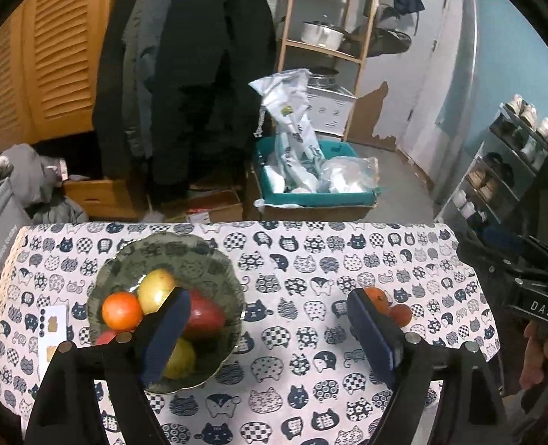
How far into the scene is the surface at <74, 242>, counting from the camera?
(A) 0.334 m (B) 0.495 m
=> A
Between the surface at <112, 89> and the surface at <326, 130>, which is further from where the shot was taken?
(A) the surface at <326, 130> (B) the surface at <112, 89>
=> A
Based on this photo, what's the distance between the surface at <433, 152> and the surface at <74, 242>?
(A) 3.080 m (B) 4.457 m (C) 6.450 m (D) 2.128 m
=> D
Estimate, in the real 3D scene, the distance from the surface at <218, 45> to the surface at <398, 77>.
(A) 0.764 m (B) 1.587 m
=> B
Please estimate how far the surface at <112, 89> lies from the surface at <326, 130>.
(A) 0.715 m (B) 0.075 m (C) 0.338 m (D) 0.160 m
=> A
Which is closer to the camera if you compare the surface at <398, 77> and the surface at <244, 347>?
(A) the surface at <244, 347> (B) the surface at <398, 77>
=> A
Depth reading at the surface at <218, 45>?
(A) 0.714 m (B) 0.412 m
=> B
